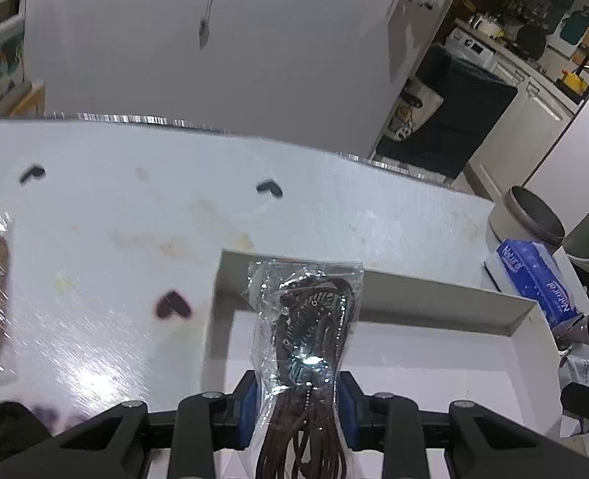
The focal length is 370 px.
What depth would a depth sensor at the camera report for the white tray at (441, 291)? (Unit: cm)
29.7 centimetres.
Pixel (522, 40) is how far from pixel (115, 427)? (Unit: cm)
313.5 centimetres.
Tell me the distance from the viewpoint to pixel (459, 294). (Unit: cm)
30.2 centimetres.
Check whether the distance from the camera to pixel (115, 427) is below 20 centimetres. Yes or no?
Yes.
Please compare pixel (58, 270) and pixel (521, 272) and say which is nearer to the camera.
Pixel (58, 270).
